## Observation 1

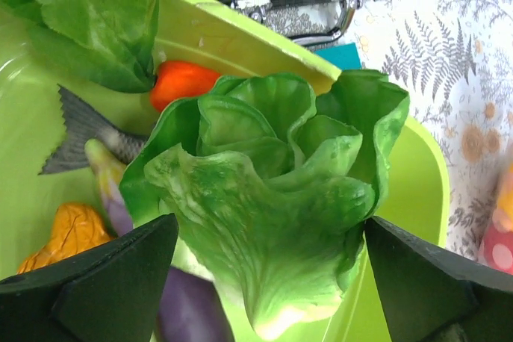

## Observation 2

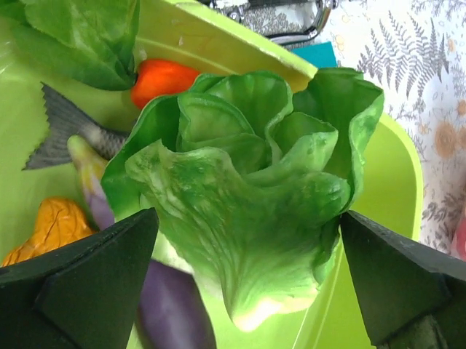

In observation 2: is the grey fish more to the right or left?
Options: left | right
left
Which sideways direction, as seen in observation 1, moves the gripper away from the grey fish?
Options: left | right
right
